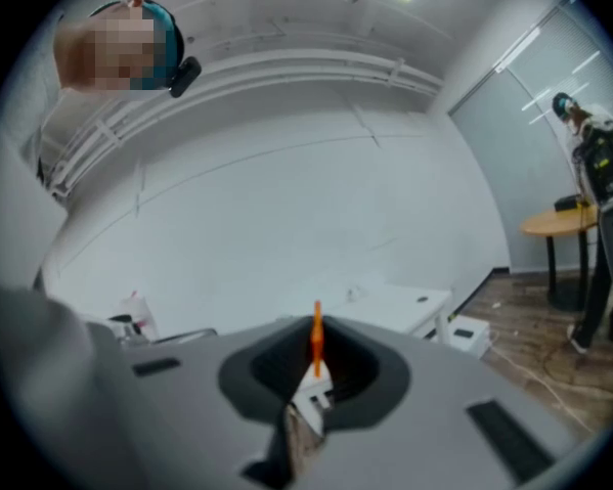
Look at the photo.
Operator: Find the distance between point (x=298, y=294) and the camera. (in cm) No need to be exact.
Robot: roughly 104 centimeters
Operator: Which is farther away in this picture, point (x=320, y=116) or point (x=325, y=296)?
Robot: point (x=320, y=116)
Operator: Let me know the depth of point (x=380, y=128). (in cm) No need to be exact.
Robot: roughly 136 centimeters
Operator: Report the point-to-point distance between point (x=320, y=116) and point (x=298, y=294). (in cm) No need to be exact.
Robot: roughly 170 centimeters
